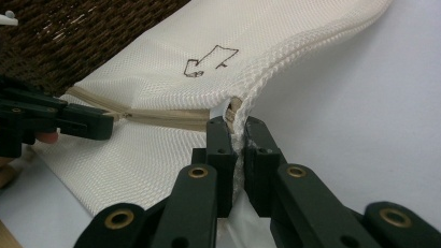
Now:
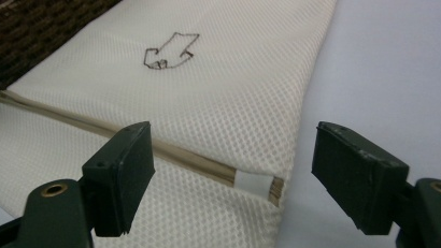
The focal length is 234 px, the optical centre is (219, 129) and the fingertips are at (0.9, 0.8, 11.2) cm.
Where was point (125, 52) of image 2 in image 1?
[170, 60]
